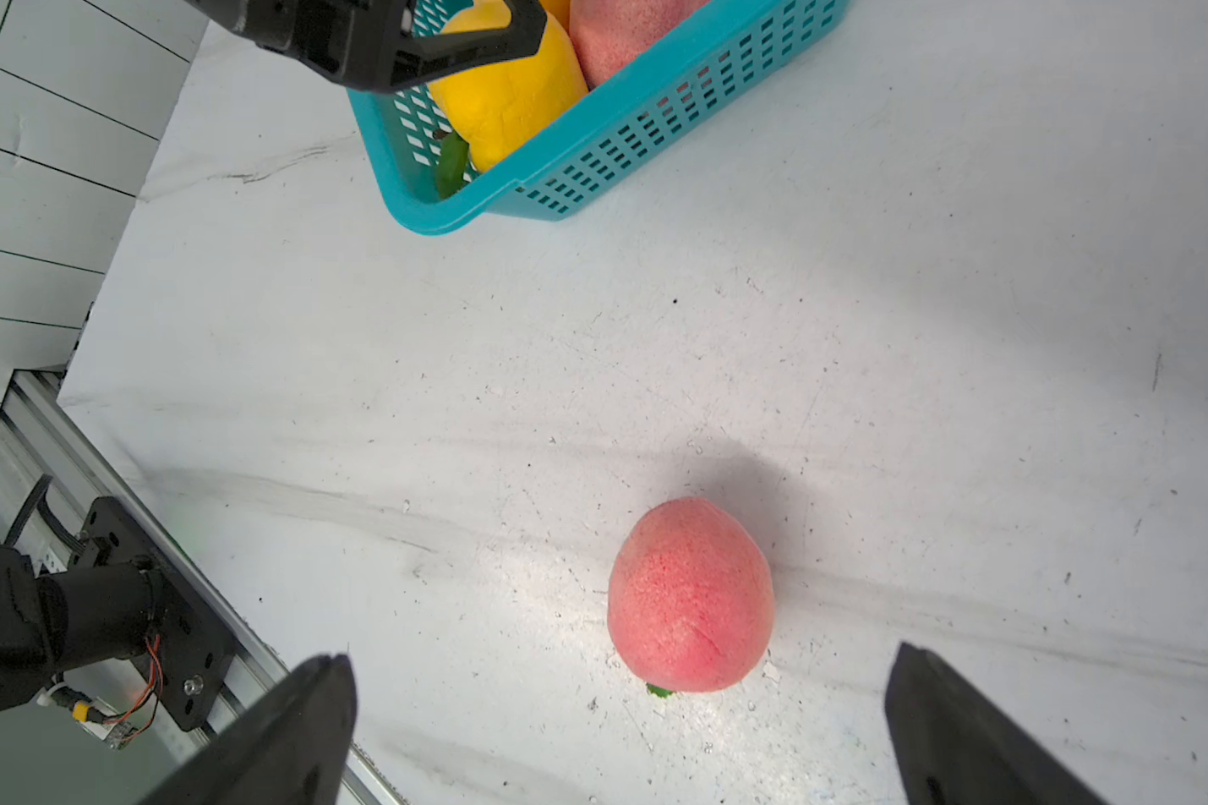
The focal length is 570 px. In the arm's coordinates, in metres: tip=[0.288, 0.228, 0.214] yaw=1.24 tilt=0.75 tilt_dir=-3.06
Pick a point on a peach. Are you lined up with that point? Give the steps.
Peach: at (690, 587)
Spot straight below the gripper: (747, 574)
Error right in the image ≈ -0.020 m
Error up in the image ≈ -0.004 m
Image right, in the arm's axes = (cos(yaw), sin(yaw)) = (cos(1.24), sin(1.24)) = (0.325, 0.946)
Image up, in the arm's axes = (-sin(yaw), cos(yaw)) = (-0.946, 0.325)
Move = error right × image right + error up × image up = -0.020 × (0.325, 0.946) + (-0.004) × (-0.946, 0.325) = (-0.003, -0.020) m
Goal = tip + move = (0.288, 0.228) + (-0.003, -0.020) = (0.285, 0.208) m
Length of the move = √((-0.003)² + (-0.020)²) = 0.02022 m
Lined up (within 0.02 m)? 0.02022 ≥ 0.02, so no
